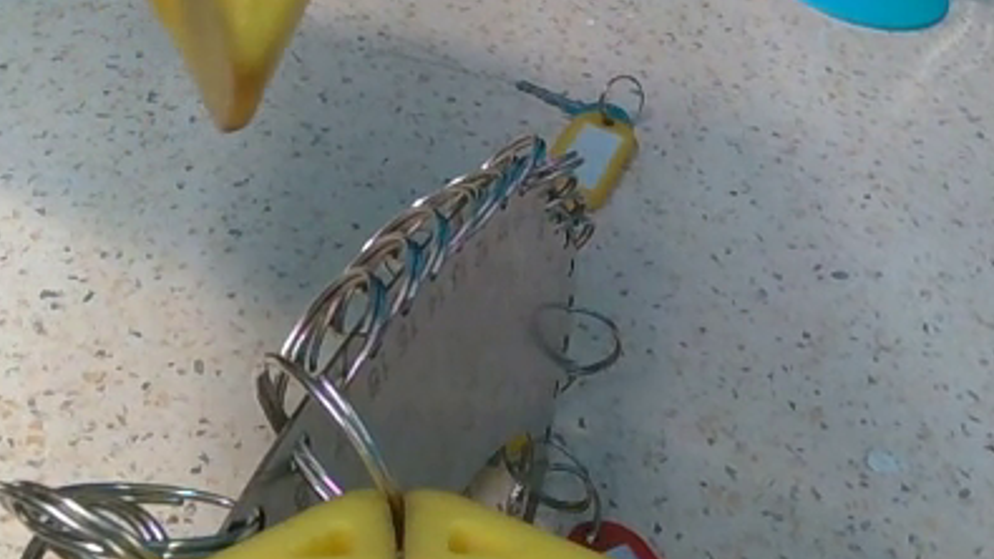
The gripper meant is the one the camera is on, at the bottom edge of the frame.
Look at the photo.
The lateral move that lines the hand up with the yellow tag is 6.9 cm right.
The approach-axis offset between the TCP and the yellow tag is 22.9 cm.
